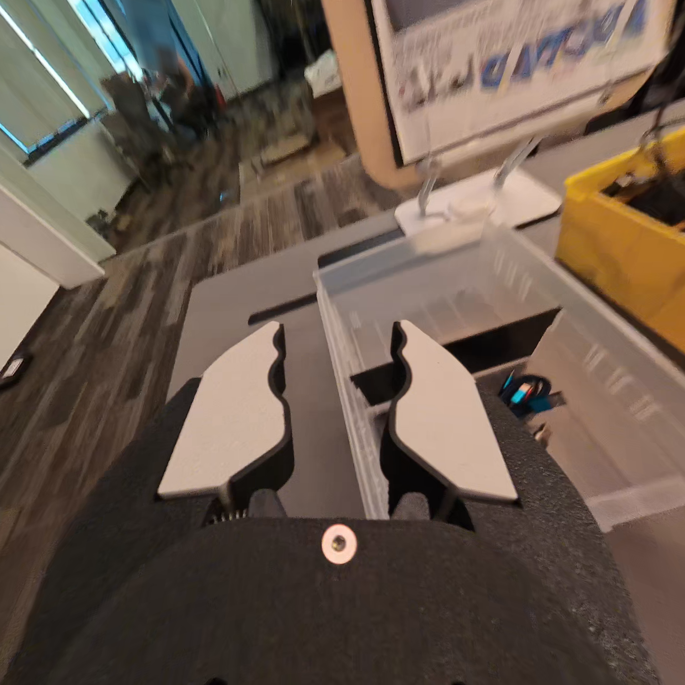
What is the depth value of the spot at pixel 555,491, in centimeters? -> 6.2 centimeters
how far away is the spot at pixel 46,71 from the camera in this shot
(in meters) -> 3.394 meters
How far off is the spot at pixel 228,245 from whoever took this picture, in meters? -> 2.235 meters
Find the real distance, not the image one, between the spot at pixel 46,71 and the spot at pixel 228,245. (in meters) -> 3.757 meters
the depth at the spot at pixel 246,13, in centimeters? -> 484.7 centimeters
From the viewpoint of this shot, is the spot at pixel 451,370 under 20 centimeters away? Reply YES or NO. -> YES
